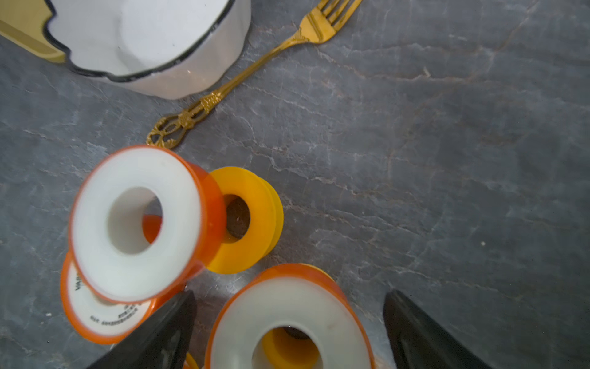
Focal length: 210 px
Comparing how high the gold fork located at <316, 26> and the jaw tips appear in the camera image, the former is higher.
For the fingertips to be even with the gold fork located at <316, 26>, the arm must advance 12.1 cm.
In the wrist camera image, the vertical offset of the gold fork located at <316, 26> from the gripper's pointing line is 11.6 cm up.
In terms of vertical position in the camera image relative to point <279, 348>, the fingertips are further up.
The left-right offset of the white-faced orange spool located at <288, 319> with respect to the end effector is 0.1 cm to the left.
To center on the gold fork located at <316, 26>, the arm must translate right.
